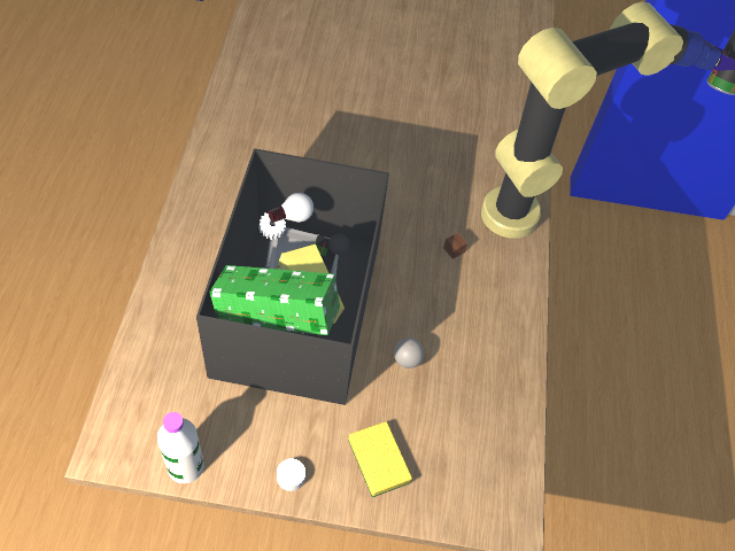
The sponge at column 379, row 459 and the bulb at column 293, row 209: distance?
That's roughly 0.48 m.
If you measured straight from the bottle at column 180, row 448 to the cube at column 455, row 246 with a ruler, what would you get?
Best guess: 0.70 m.
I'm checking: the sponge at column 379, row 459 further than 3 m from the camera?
no
